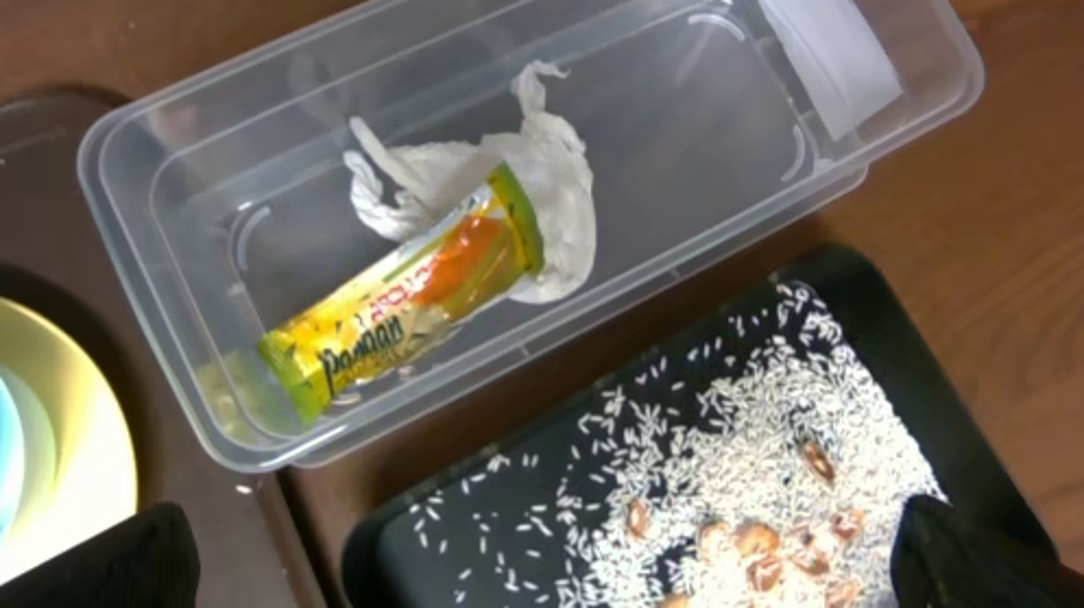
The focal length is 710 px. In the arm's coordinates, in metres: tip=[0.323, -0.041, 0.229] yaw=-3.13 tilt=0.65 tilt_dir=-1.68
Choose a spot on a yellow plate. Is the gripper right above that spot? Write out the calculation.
Yellow plate: at (29, 349)
Spot straight below the gripper: (484, 490)
Gap right in the picture ≈ -0.195 m
Gap up in the picture ≈ 0.057 m
Picture right, in the arm's axes = (cos(yaw), sin(yaw)) = (cos(-3.13), sin(-3.13)) = (-1.000, -0.012)
Picture up, in the arm's axes = (-sin(yaw), cos(yaw)) = (0.012, -1.000)
Move = gap right × picture right + gap up × picture up = -0.195 × (-1.000, -0.012) + 0.057 × (0.012, -1.000) = (0.196, -0.055) m
Target = tip + move = (0.323, -0.041) + (0.196, -0.055) = (0.519, -0.096) m
Distance to move = √(0.196² + (-0.055)²) = 0.204 m
Lined up (within 0.02 m)? 0.204 ≥ 0.02, so no
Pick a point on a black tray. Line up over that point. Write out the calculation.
Black tray: at (393, 589)
Spot straight below the gripper: (484, 490)
Gap right in the picture ≈ -0.041 m
Gap up in the picture ≈ -0.044 m
Picture right, in the arm's axes = (cos(yaw), sin(yaw)) = (cos(-3.13), sin(-3.13)) = (-1.000, -0.012)
Picture up, in the arm's axes = (-sin(yaw), cos(yaw)) = (0.012, -1.000)
Move = gap right × picture right + gap up × picture up = -0.041 × (-1.000, -0.012) + (-0.044) × (0.012, -1.000) = (0.040, 0.044) m
Target = tip + move = (0.323, -0.041) + (0.040, 0.044) = (0.363, 0.003) m
Distance to move = √(0.040² + 0.044²) = 0.059 m
Lined up before moving (within 0.02 m)? 0.059 ≥ 0.02, so no
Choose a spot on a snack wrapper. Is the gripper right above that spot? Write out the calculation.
Snack wrapper: at (389, 317)
Spot straight below the gripper: (484, 490)
Gap right in the picture ≈ -0.044 m
Gap up in the picture ≈ 0.074 m
Picture right, in the arm's axes = (cos(yaw), sin(yaw)) = (cos(-3.13), sin(-3.13)) = (-1.000, -0.012)
Picture up, in the arm's axes = (-sin(yaw), cos(yaw)) = (0.012, -1.000)
Move = gap right × picture right + gap up × picture up = -0.044 × (-1.000, -0.012) + 0.074 × (0.012, -1.000) = (0.045, -0.073) m
Target = tip + move = (0.323, -0.041) + (0.045, -0.073) = (0.368, -0.114) m
Distance to move = √(0.045² + (-0.073)²) = 0.086 m
Lined up (within 0.02 m)? 0.086 ≥ 0.02, so no
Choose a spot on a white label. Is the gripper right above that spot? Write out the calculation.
White label: at (821, 25)
Spot straight below the gripper: (484, 490)
Gap right in the picture ≈ 0.154 m
Gap up in the picture ≈ 0.215 m
Picture right, in the arm's axes = (cos(yaw), sin(yaw)) = (cos(-3.13), sin(-3.13)) = (-1.000, -0.012)
Picture up, in the arm's axes = (-sin(yaw), cos(yaw)) = (0.012, -1.000)
Move = gap right × picture right + gap up × picture up = 0.154 × (-1.000, -0.012) + 0.215 × (0.012, -1.000) = (-0.151, -0.217) m
Target = tip + move = (0.323, -0.041) + (-0.151, -0.217) = (0.172, -0.258) m
Distance to move = √((-0.151)² + (-0.217)²) = 0.264 m
Lined up (within 0.02 m)? 0.264 ≥ 0.02, so no
